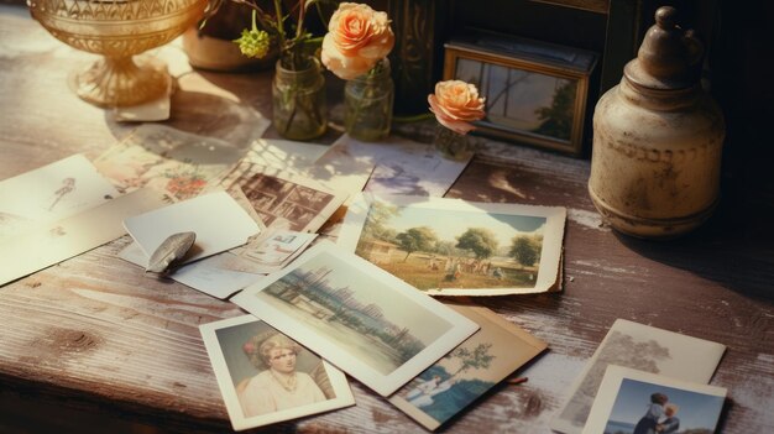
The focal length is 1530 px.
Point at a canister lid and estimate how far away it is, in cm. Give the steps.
Position in the image: (667, 56)
Edges: (653, 88), (676, 11)
Size in pixels = sqrt((676 - 653)^2 + (88 - 11)^2) = 80 px
Real size: about 5.5 cm
Depth = focal length * real size / size in pixels = 1530 * 5.5 / 80 = 105.2 cm
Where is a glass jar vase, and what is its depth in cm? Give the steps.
Position in the image: (370, 104)
Edges: (362, 140), (380, 61)
Size in pixels = sqrt((380 - 362)^2 + (140 - 61)^2) = 81 px
Real size: about 6.6 cm
Depth = focal length * real size / size in pixels = 1530 * 6.6 / 81 = 124.7 cm
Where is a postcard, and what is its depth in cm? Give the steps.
Position in the image: (357, 315)
Edges: (256, 283), (451, 348)
Size in pixels = sqrt((451 - 256)^2 + (348 - 283)^2) = 206 px
Real size: about 14.3 cm
Depth = focal length * real size / size in pixels = 1530 * 14.3 / 206 = 106.2 cm
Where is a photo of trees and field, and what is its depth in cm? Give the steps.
Position in the image: (451, 247)
Edges: (360, 238), (540, 252)
Size in pixels = sqrt((540 - 360)^2 + (252 - 238)^2) = 181 px
Real size: about 13.4 cm
Depth = focal length * real size / size in pixels = 1530 * 13.4 / 181 = 113.3 cm
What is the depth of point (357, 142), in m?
1.256
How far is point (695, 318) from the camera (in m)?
1.062
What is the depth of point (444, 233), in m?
1.144
